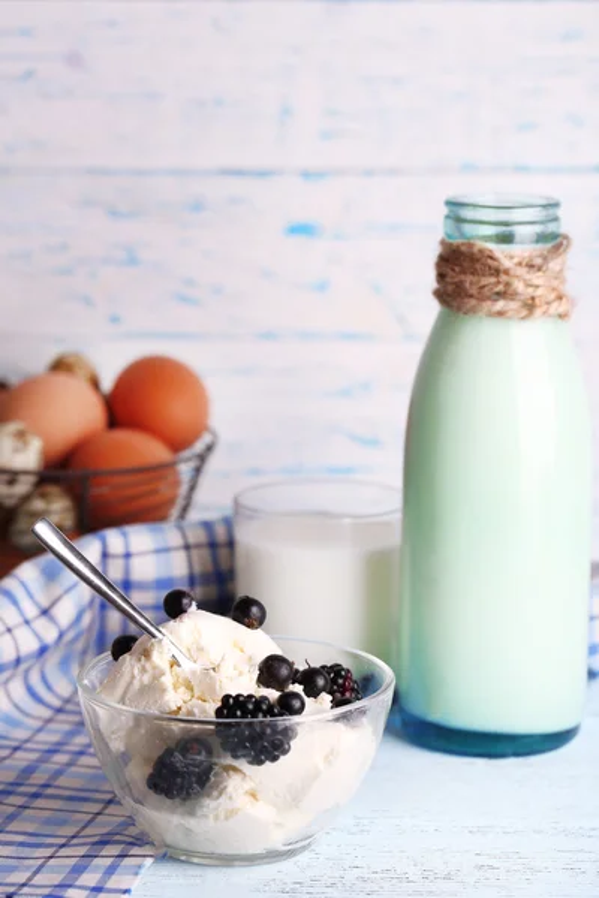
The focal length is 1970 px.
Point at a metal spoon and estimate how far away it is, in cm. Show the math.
Pixel: (101, 584)
Edge pixels: (33, 524), (192, 666)
Apparent span = √((192 − 33)² + (666 − 524)²) = 213 px
True span ≈ 7.7 cm
Distance = focal length × true span / apparent span = 1970 × 7.7 / 213 = 71.2 cm
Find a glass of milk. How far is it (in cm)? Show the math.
Pixel: (322, 559)
Edge pixels: (256, 487), (393, 647)
Apparent span = √((393 − 256)² + (647 − 487)²) = 211 px
True span ≈ 9.0 cm
Distance = focal length × true span / apparent span = 1970 × 9.0 / 211 = 84.0 cm
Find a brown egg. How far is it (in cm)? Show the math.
Pixel: (126, 484)
Edge pixels: (68, 466), (177, 487)
Apparent span = √((177 − 68)² + (487 − 466)²) = 111 px
True span ≈ 5.5 cm
Distance = focal length × true span / apparent span = 1970 × 5.5 / 111 = 97.6 cm
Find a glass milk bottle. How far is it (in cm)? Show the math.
Pixel: (496, 493)
Edge pixels: (491, 753), (500, 196)
Apparent span = √((500 − 491)² + (753 − 196)²) = 557 px
True span ≈ 22.0 cm
Distance = focal length × true span / apparent span = 1970 × 22.0 / 557 = 77.8 cm
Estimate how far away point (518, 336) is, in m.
0.772
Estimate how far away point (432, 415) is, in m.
0.782
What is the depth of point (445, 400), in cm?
77.8
